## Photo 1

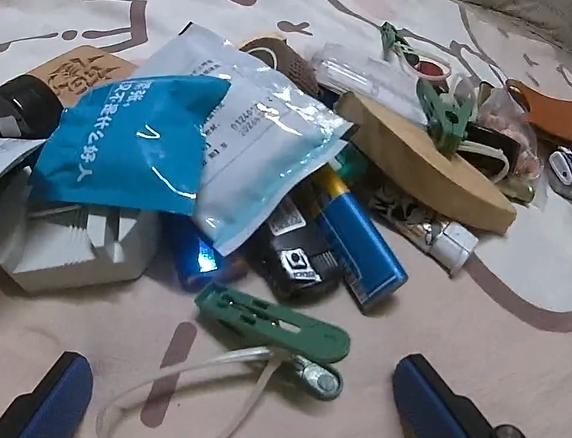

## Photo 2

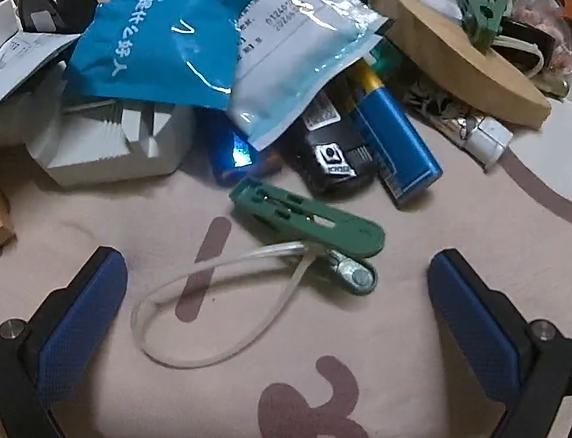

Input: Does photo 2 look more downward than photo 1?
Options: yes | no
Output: yes
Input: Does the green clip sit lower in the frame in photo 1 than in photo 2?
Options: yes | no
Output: yes
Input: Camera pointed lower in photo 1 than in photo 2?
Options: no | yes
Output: no
